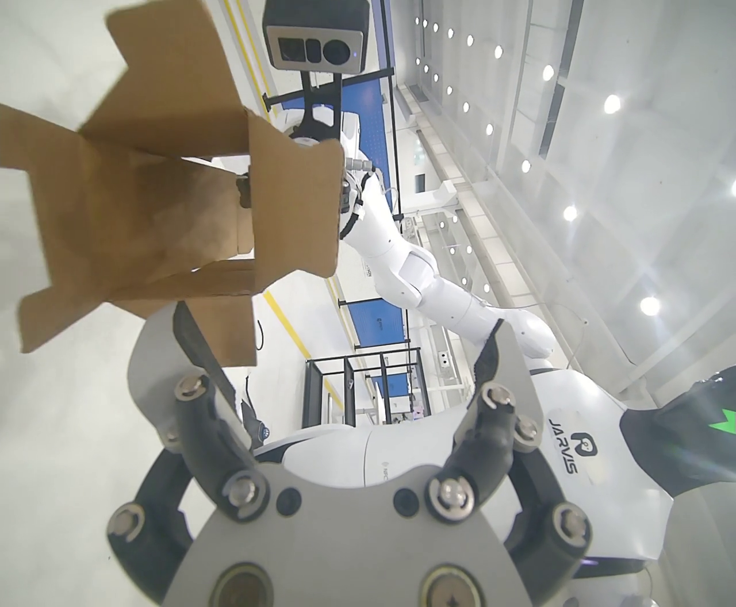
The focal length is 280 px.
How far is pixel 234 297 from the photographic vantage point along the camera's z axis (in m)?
0.131

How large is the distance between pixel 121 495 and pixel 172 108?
1.083 ft

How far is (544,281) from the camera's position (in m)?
4.656

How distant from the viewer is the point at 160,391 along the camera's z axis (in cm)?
7.9

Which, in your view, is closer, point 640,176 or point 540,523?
point 540,523

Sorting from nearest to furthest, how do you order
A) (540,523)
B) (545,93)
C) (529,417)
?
(540,523) < (529,417) < (545,93)

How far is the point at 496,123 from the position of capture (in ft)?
16.121

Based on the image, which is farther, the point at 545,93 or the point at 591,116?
the point at 545,93

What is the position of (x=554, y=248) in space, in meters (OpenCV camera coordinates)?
(3.308, -0.992, 4.375)

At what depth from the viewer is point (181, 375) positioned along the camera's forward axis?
0.082m

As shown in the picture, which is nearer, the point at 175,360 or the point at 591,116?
the point at 175,360

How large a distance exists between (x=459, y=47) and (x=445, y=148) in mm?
1927

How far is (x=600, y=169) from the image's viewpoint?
3.303 m

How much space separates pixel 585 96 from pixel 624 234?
1.837 m

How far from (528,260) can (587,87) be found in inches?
104.07

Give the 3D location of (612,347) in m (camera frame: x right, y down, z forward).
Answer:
(3.588, 0.532, 3.590)

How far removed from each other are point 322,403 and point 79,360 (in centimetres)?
265.4

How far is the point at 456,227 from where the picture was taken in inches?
248.20

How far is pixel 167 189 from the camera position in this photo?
0.164 meters

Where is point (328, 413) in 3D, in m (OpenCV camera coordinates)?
(-0.246, 1.089, 2.850)

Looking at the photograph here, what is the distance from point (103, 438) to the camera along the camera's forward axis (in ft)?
0.780

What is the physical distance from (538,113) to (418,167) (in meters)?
2.749

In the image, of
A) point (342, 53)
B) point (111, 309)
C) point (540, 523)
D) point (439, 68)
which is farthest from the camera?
point (439, 68)
